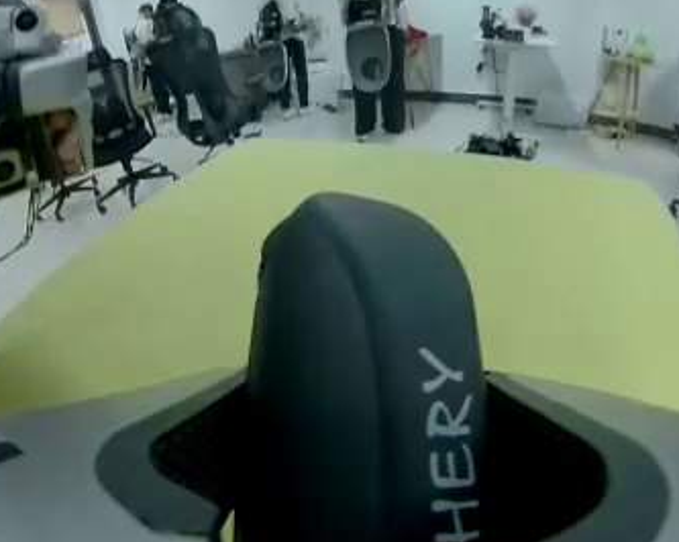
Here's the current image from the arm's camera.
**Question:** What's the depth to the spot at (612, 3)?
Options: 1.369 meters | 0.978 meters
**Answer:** 1.369 meters

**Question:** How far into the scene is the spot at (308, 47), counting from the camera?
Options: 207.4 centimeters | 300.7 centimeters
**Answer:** 300.7 centimeters

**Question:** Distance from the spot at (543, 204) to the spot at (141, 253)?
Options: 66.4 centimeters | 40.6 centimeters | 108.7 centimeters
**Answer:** 40.6 centimeters

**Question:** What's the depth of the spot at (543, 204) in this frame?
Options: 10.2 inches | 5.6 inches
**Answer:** 10.2 inches

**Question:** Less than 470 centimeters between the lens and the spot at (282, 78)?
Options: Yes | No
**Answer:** Yes

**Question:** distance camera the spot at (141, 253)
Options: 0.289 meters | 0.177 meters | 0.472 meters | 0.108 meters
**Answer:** 0.289 meters

